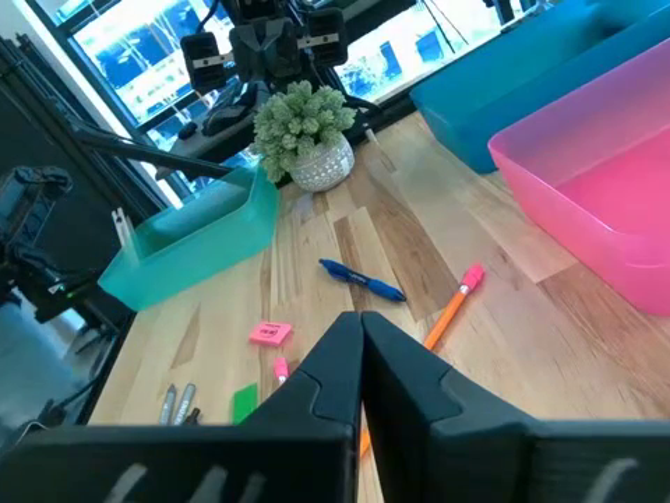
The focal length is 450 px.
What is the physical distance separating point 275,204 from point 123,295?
0.826 feet

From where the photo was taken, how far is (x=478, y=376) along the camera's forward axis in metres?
0.28

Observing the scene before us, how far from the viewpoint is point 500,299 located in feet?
1.05

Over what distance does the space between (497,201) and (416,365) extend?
0.37 m

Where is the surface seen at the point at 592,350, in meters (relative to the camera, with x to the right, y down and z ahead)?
(0.145, 0.055, 0.256)

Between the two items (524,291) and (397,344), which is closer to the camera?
(397,344)

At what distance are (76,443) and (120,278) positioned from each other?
25.42 inches

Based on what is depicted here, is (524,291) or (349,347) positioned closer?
(349,347)

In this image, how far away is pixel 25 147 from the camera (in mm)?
2491

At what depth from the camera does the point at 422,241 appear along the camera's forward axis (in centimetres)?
43.0

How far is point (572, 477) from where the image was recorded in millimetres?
36

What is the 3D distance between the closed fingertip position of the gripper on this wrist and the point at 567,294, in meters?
0.23

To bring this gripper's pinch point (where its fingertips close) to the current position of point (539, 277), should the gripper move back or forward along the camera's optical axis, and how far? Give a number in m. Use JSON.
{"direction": "forward", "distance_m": 0.207}

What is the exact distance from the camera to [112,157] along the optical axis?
74.1 cm

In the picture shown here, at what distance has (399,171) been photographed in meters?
0.58

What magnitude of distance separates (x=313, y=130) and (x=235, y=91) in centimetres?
75.2

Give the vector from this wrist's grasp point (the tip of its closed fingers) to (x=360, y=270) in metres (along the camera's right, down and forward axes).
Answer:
(0.017, -0.001, 0.332)

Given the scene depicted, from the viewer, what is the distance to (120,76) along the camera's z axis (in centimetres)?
353.7

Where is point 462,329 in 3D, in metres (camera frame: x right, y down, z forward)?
(0.089, 0.054, 0.318)

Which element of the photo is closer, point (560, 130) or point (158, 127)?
point (560, 130)

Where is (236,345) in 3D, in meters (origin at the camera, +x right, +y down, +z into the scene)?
(-0.098, 0.094, 0.446)

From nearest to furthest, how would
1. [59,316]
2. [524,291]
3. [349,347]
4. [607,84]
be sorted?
[349,347] < [524,291] < [607,84] < [59,316]

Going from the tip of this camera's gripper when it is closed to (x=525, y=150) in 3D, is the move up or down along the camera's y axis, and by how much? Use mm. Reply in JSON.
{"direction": "up", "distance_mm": 102}

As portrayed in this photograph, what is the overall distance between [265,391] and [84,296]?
628 millimetres

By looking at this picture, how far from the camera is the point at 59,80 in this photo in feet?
10.15

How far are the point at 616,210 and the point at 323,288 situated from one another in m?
0.26

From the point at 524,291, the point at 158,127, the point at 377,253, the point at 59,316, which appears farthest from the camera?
the point at 158,127
